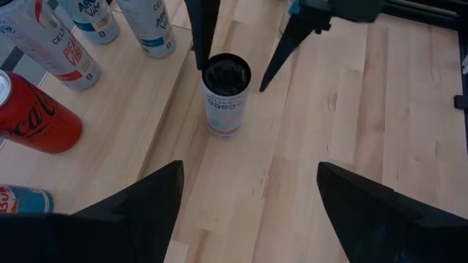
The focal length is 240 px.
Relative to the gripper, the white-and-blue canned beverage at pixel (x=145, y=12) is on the left.
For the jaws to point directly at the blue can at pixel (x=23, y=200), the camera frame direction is down.
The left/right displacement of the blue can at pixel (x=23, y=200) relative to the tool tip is 25 centimetres to the left.
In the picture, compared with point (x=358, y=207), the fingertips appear higher.
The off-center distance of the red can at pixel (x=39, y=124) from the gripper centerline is 23 centimetres to the left.
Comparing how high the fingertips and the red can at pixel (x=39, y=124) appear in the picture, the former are lower.
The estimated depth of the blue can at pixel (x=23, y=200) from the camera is 26 centimetres.
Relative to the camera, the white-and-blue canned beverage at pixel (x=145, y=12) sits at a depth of 30 centimetres.
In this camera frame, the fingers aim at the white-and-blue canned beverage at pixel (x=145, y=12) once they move up.
